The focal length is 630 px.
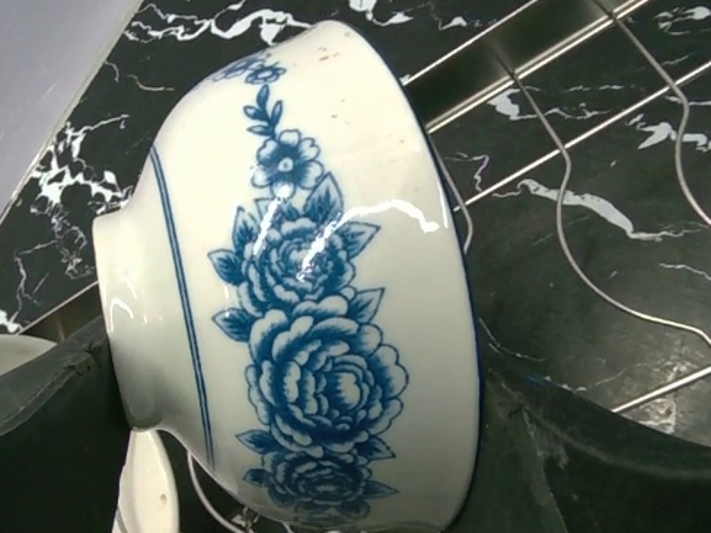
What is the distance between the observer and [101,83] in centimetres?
43.4

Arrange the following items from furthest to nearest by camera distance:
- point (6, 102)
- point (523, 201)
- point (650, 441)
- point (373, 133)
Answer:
point (6, 102), point (523, 201), point (373, 133), point (650, 441)

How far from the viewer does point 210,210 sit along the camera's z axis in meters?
0.10

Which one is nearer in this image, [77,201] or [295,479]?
[295,479]

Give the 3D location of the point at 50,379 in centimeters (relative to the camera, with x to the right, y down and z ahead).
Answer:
(-4.6, 1.7, 9.1)

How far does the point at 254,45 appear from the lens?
0.38 meters

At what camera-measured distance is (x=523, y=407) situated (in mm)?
88

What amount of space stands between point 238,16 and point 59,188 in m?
0.17

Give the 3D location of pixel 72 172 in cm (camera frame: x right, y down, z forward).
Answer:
(-19.4, -6.4, 41.2)

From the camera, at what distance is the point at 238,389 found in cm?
10.0

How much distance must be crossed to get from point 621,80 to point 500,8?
7.4cm

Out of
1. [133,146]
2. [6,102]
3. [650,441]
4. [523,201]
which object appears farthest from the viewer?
[6,102]

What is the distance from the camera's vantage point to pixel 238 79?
10.9cm

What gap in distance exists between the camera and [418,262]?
96 mm

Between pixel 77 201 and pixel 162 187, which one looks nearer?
pixel 162 187

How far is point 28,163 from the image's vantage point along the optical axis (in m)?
0.44

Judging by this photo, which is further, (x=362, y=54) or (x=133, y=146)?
(x=133, y=146)

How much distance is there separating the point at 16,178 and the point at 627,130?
0.40 m

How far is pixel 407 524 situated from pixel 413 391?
0.03 metres

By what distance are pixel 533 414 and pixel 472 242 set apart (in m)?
0.19

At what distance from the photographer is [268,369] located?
0.10 metres

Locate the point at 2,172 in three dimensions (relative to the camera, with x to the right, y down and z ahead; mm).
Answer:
(-261, -69, 439)

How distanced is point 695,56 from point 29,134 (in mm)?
419
